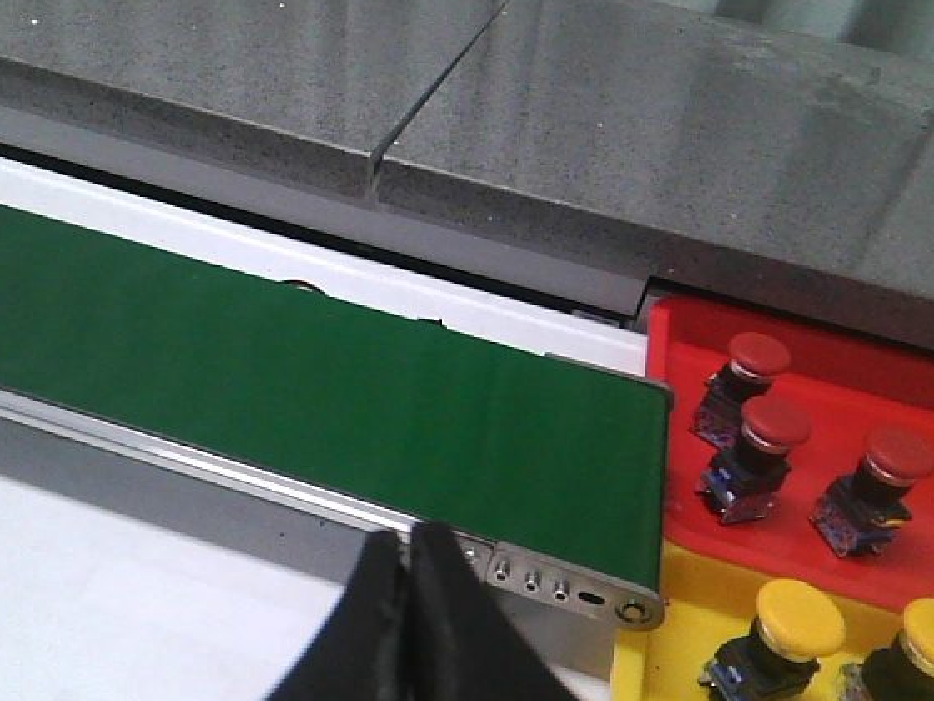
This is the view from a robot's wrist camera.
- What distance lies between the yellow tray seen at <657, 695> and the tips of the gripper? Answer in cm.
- Something like 34.3 cm.
